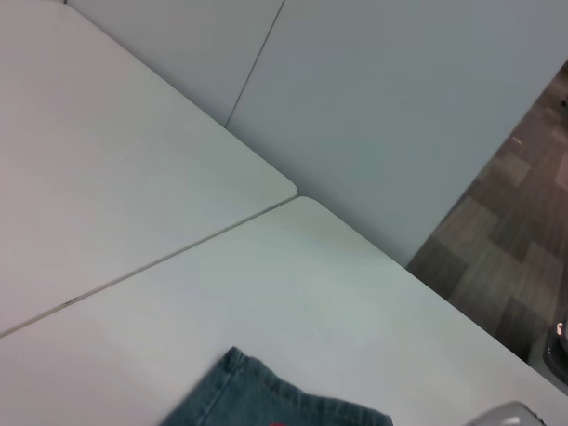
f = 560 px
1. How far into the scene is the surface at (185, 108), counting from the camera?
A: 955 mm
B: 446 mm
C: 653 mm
A
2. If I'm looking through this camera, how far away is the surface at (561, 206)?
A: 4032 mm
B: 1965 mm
A
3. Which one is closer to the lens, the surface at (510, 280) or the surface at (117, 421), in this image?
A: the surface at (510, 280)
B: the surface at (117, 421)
B
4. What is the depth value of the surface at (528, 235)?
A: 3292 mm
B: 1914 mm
A
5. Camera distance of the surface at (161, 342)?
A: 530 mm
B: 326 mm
A
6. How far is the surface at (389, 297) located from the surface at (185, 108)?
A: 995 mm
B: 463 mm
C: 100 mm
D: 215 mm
B
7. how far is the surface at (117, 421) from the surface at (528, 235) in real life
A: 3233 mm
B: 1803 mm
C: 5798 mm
A
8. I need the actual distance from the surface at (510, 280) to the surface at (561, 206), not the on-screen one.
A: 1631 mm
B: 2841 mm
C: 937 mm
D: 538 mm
A
